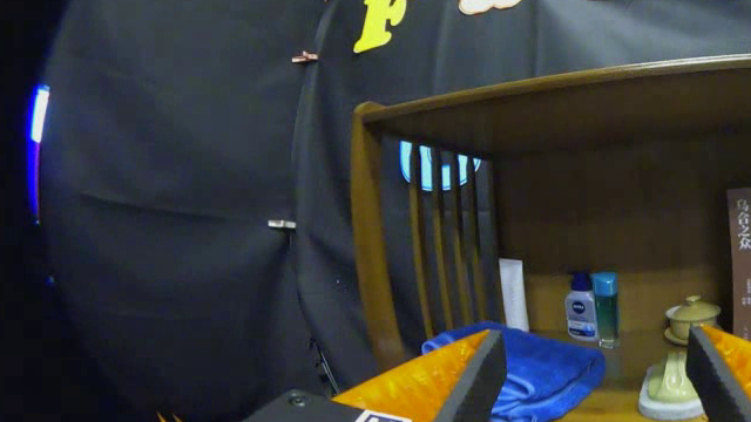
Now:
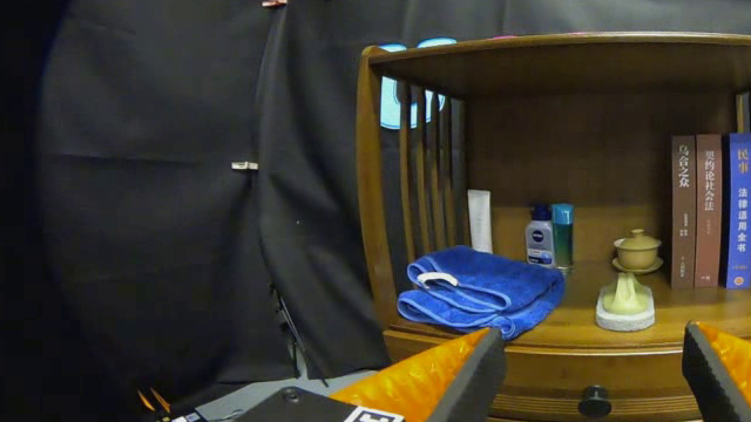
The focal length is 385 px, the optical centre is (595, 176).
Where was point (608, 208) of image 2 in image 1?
[658, 275]
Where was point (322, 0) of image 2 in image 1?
[351, 56]
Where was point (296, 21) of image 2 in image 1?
[327, 78]
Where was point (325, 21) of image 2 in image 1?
[356, 78]
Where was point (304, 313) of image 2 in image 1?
[344, 368]
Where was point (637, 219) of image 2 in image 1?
[692, 286]
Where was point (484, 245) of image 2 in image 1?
[518, 321]
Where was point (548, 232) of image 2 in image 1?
[590, 303]
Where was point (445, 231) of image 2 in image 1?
[472, 306]
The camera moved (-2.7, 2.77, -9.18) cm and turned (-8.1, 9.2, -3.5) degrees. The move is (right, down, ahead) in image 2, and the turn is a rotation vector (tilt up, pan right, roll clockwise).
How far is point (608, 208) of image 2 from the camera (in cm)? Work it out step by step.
Match in image 1: (658, 275)
Lens distortion: too large to triangulate
Depth by eye ≈ 72.5 cm
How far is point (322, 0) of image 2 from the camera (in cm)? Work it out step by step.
Match in image 1: (351, 56)
Lens distortion: too large to triangulate
Depth by eye ≈ 99.2 cm
